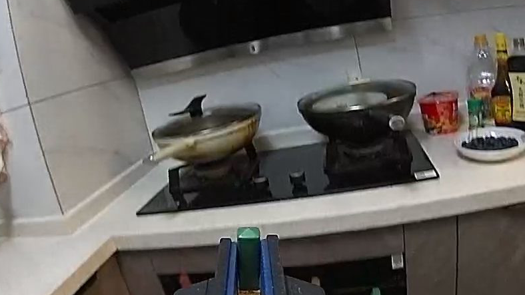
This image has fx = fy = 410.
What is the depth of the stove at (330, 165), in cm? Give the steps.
Real span ≈ 70.4 cm
Opposite edges: (168, 184), (426, 155)
Span in pixels = √((426 - 168)² + (184 - 155)²) = 260 px
Distance = focal length · real span / span in pixels = 410 · 70.4 / 260 = 111.0 cm
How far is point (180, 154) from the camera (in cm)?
107.1
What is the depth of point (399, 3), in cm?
121.0
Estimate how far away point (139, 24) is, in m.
1.251
